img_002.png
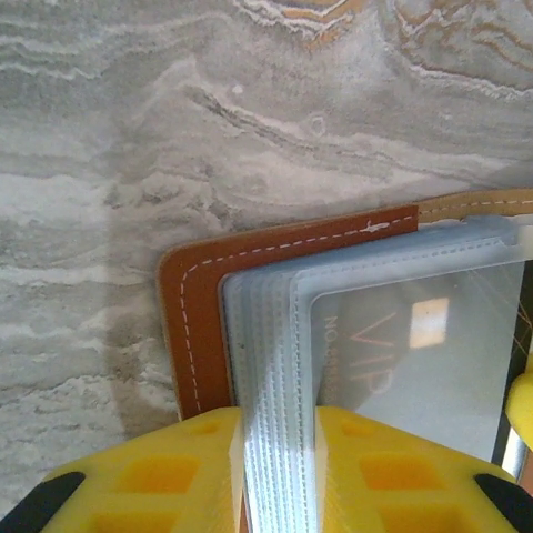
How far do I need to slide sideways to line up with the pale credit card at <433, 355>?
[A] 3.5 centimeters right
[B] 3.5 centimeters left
[A] 3.5 centimeters right
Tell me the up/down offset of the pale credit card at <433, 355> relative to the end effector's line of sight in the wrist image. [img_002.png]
1.2 centimeters up
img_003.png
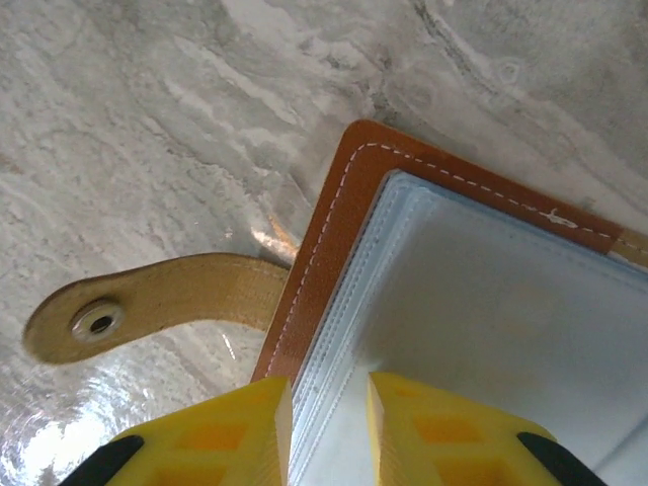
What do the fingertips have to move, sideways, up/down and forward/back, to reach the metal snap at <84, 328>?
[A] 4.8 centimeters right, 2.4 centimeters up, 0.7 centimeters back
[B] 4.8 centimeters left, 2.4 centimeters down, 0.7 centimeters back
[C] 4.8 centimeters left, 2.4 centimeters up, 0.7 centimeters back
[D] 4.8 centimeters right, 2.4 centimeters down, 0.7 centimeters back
[C] 4.8 centimeters left, 2.4 centimeters up, 0.7 centimeters back
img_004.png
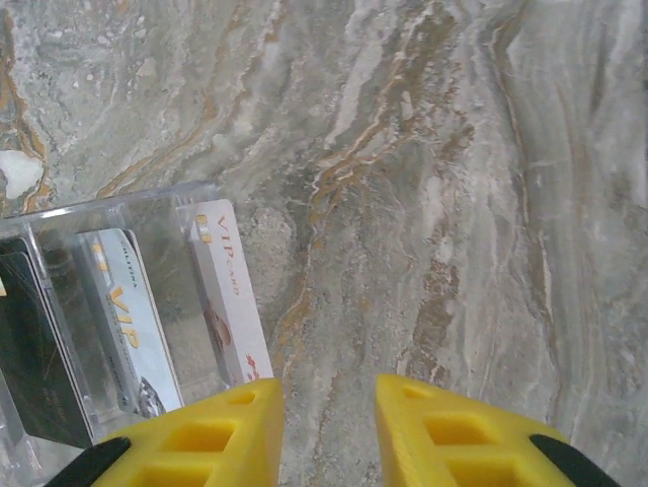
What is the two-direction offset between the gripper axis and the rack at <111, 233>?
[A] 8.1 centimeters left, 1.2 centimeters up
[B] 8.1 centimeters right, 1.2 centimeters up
[A] 8.1 centimeters left, 1.2 centimeters up
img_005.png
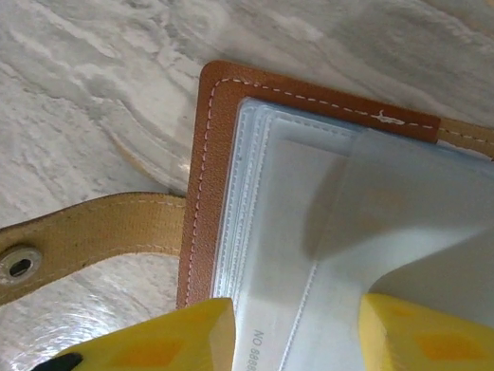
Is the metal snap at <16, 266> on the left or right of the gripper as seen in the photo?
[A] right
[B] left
[B] left
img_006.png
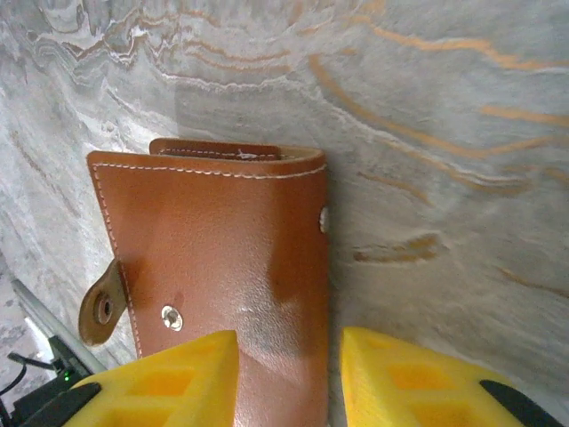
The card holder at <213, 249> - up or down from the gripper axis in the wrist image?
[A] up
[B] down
[A] up
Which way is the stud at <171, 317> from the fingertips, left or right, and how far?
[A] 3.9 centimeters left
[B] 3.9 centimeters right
[A] 3.9 centimeters left
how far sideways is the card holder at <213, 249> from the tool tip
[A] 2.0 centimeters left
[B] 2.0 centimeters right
[A] 2.0 centimeters left
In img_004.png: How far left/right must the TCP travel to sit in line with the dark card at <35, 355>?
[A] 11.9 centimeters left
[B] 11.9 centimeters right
[A] 11.9 centimeters left
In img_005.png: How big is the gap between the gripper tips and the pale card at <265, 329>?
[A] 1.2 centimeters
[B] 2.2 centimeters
[B] 2.2 centimeters
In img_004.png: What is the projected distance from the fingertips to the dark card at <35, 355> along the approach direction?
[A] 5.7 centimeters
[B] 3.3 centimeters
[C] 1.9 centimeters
[A] 5.7 centimeters
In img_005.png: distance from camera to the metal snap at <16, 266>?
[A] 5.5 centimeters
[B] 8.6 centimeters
[B] 8.6 centimeters
